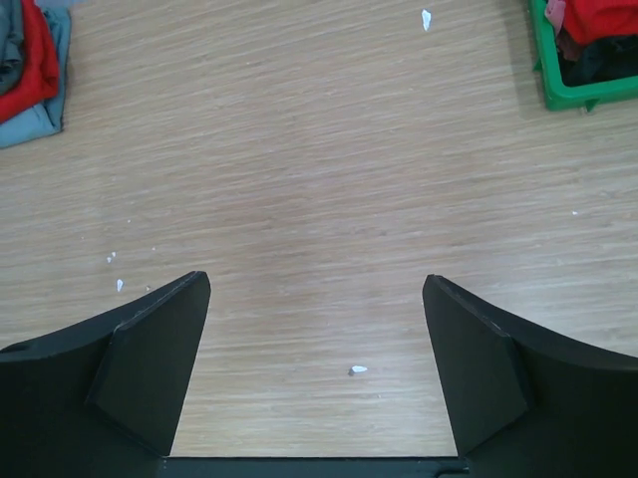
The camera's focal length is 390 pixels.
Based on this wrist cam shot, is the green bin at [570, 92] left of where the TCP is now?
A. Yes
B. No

B

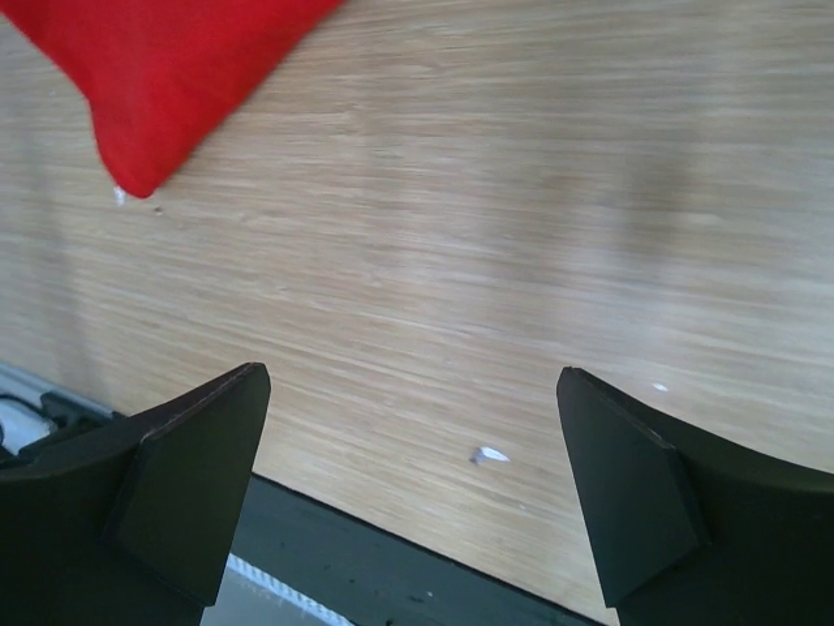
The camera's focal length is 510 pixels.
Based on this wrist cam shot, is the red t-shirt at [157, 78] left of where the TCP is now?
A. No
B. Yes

B

